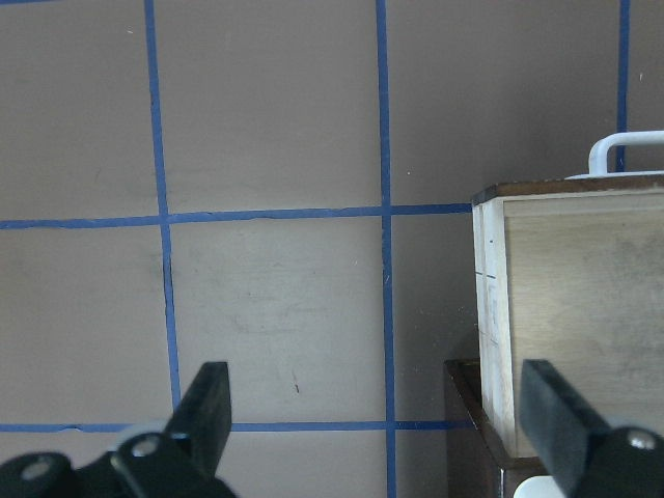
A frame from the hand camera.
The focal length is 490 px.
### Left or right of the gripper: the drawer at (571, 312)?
right

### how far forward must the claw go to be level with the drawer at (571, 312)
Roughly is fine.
22 centimetres

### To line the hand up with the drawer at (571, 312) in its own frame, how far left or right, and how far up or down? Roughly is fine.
right 17 centimetres and down 6 centimetres

